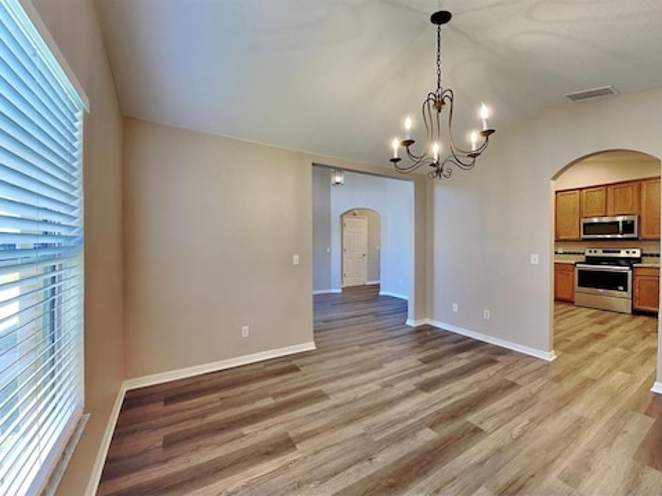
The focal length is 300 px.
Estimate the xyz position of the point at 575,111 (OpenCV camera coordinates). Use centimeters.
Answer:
(246, -139, 326)

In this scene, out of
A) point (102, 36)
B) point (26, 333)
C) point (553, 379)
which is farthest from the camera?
point (553, 379)

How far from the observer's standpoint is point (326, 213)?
7734 mm

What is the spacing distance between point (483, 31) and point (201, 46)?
80.7 inches

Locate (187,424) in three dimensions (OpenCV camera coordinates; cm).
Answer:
(-107, 130, 212)

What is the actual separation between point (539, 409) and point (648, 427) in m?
0.65

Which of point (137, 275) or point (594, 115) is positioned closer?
point (137, 275)

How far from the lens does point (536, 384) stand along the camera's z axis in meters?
2.90

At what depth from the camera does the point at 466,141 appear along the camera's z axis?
392 cm

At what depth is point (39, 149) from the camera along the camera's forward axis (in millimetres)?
964

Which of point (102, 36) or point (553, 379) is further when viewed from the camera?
point (553, 379)

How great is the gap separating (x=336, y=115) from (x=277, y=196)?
107 centimetres

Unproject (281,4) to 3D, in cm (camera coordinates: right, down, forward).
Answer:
(-32, -152, 185)

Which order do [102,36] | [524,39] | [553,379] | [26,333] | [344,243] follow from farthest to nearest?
1. [344,243]
2. [553,379]
3. [524,39]
4. [102,36]
5. [26,333]

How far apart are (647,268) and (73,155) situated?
757cm

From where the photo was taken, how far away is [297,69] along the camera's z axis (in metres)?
2.38

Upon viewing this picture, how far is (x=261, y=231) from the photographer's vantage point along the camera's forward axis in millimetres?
3289

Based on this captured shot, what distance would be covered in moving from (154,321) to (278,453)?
5.51 feet

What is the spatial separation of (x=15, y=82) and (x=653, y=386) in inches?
183

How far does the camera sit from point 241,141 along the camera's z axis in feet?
10.3

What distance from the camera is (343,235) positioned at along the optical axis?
8.40 meters

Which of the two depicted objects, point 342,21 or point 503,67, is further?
point 503,67

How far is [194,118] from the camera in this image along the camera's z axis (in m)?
2.70
